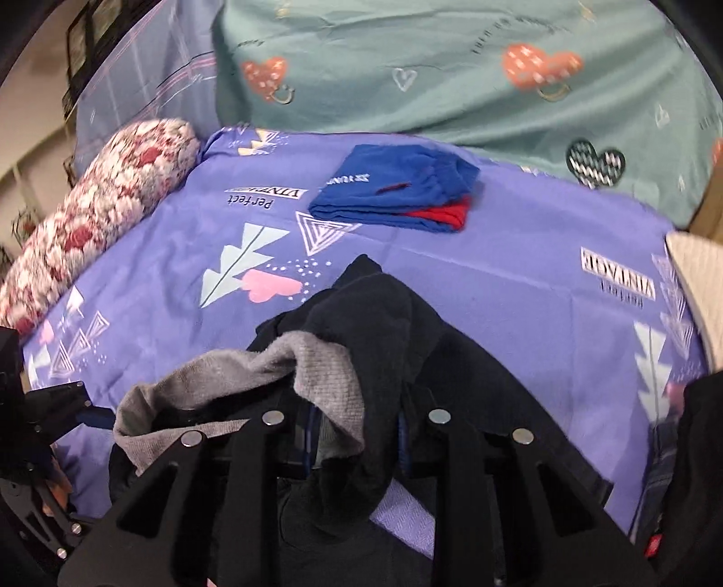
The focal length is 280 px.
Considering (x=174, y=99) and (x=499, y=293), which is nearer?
(x=499, y=293)

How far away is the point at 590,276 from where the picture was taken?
0.28 m

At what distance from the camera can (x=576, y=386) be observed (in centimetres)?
20.6

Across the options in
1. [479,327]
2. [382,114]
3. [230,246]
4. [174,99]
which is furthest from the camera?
[174,99]

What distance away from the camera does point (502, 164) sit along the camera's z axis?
1.357 ft

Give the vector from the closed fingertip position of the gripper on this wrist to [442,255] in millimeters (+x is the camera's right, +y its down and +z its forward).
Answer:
(103, -85, 199)

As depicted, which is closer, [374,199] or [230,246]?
[374,199]

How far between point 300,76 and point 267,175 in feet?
0.84

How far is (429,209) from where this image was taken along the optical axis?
1.131 ft

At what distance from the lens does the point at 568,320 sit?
254 mm

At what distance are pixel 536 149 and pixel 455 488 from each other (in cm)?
58.4

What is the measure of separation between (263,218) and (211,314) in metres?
0.18

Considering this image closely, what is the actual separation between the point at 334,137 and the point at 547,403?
1.994ft

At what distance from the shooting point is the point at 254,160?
1.777ft

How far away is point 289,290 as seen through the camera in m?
0.33

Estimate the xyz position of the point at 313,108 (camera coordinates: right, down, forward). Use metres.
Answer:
(-0.101, -0.428, 0.530)

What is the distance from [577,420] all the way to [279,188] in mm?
536

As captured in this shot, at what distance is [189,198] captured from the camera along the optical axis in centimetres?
50.8

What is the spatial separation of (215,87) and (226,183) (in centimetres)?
29.1

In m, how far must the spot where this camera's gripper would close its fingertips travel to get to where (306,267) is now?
0.24

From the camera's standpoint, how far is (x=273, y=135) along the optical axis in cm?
59.3

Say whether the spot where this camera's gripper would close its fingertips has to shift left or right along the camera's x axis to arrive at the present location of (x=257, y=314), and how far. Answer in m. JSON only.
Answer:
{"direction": "left", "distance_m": 0.117}

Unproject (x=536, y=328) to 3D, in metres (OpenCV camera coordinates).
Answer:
(0.193, 0.037, 0.254)

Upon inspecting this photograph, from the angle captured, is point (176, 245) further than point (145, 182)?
No

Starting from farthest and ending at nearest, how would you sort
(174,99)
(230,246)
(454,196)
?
(174,99), (230,246), (454,196)

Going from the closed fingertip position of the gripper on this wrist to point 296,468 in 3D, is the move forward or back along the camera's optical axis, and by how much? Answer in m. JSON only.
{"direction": "back", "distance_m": 0.064}

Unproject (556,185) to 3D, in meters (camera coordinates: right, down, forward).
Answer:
(0.346, -0.189, 0.364)
